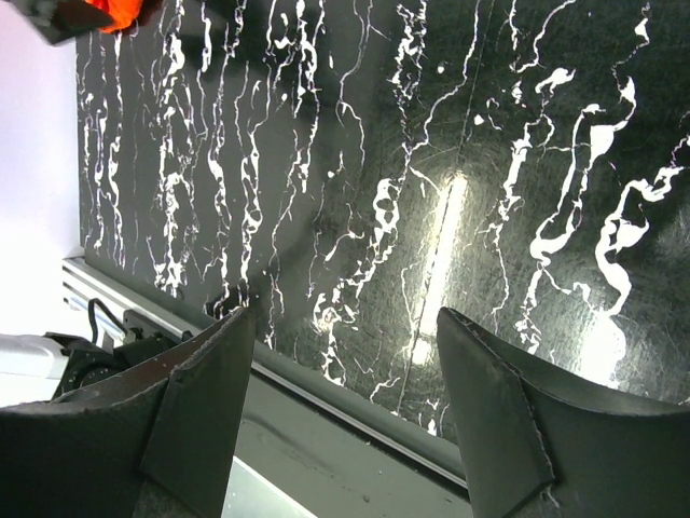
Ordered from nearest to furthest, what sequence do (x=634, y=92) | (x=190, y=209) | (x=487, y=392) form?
(x=487, y=392), (x=634, y=92), (x=190, y=209)

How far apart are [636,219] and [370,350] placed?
0.23 meters

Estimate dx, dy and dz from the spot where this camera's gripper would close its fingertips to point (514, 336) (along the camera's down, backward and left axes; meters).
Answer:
(0.034, -0.160, -0.123)

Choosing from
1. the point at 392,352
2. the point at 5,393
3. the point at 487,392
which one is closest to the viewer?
the point at 487,392

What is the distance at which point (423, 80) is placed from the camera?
12.55 inches

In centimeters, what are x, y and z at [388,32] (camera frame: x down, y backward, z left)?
(-18.0, -32.8, -3.1)

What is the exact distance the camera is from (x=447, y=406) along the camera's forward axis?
0.35 metres

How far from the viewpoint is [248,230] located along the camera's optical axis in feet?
1.47

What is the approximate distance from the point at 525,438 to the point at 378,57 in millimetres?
325

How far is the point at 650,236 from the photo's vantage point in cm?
25.4

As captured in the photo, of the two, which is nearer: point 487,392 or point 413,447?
point 487,392

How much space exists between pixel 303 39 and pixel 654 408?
1.283ft

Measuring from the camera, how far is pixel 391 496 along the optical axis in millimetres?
394

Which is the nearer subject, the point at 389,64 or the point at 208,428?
the point at 208,428

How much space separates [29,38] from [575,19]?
680 mm

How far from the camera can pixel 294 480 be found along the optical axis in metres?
0.46

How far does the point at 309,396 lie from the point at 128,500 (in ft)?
1.25

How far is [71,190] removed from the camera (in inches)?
26.97

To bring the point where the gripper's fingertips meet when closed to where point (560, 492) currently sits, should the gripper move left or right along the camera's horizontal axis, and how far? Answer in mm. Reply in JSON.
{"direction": "right", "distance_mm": 36}

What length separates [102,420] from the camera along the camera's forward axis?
0.06 m

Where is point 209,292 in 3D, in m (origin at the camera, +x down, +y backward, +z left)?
(0.035, -0.503, 0.166)

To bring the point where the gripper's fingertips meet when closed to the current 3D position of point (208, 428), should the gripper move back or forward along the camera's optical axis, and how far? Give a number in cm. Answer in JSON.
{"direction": "back", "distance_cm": 4.8}

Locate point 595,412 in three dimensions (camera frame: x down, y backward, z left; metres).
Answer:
(0.020, -0.056, -0.033)

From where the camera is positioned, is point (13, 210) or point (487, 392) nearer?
point (487, 392)

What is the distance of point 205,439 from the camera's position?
0.327 feet

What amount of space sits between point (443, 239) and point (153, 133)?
15.53 inches

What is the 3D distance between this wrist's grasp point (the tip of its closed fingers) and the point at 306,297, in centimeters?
27.1
